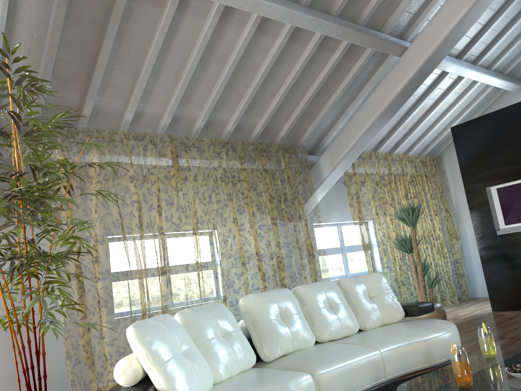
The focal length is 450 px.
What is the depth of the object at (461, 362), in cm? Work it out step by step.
Opposite edges: (454, 342), (465, 387)
Real size ≈ 20.4 cm
Apparent size = √((465 - 454)² + (387 - 342)²) = 46 px
Depth = focal length × real size / apparent size = 450 × 20.4 / 46 = 199.6 cm
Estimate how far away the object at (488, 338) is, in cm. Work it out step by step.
Opposite edges: (482, 322), (490, 359)
Real size ≈ 19.9 cm
Apparent size = √((490 - 482)² + (359 - 322)²) = 38 px
Depth = focal length × real size / apparent size = 450 × 19.9 / 38 = 235.7 cm
